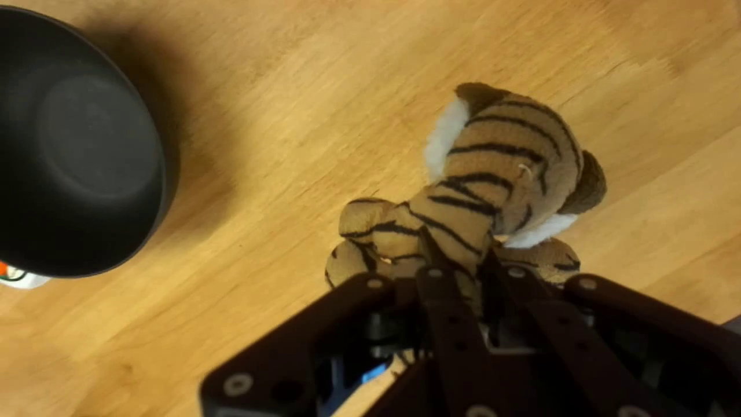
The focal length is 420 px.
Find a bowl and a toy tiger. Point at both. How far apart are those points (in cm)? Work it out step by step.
Bowl: pixel (99, 136), depth ≈ 32.3 cm
Toy tiger: pixel (509, 156), depth ≈ 14.1 cm
Offset in the image plane ≈ 25.6 cm
Depth offset = 32.3 − 14.1 = 18.2 cm
Total distance = √(offset in the image plane² + depth offset²) = √(25.6² + 18.2²) = 31.4 cm
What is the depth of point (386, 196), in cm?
33.0
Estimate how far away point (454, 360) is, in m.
0.084
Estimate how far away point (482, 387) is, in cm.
7.5
